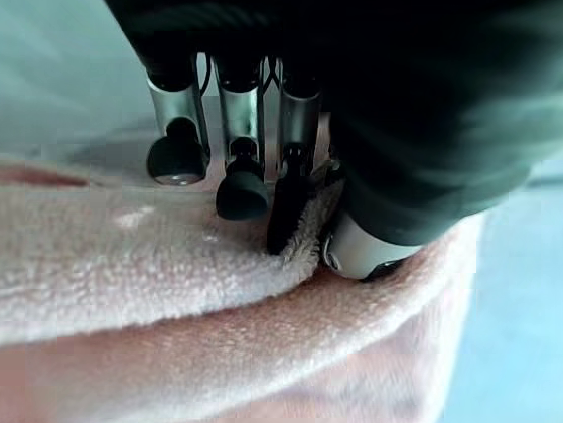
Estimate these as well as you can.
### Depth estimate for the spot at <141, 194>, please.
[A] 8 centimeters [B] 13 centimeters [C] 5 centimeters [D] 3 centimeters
B

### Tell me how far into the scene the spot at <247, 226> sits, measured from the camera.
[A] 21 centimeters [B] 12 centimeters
B

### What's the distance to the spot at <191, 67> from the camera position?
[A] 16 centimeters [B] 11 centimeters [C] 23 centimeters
B

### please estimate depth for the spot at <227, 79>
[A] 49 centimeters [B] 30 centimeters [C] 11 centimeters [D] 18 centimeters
C

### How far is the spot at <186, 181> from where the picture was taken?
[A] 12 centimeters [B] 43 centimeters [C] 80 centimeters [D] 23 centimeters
A

